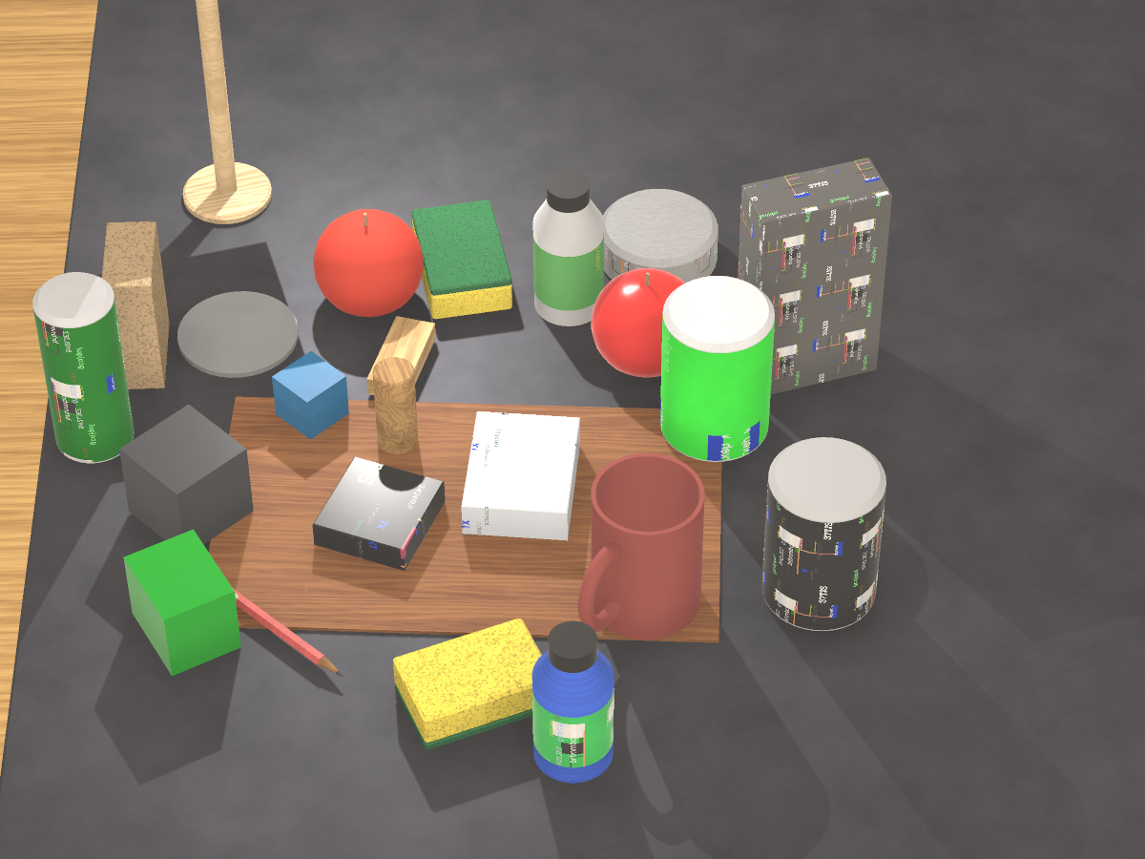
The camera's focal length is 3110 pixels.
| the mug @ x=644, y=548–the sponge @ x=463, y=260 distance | 1.2 ft |
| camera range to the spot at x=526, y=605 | 6.6 ft |
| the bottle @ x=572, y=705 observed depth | 6.1 ft |
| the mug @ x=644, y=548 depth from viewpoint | 6.3 ft |
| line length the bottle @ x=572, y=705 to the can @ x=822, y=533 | 0.6 ft |
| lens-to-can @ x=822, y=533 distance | 6.3 ft |
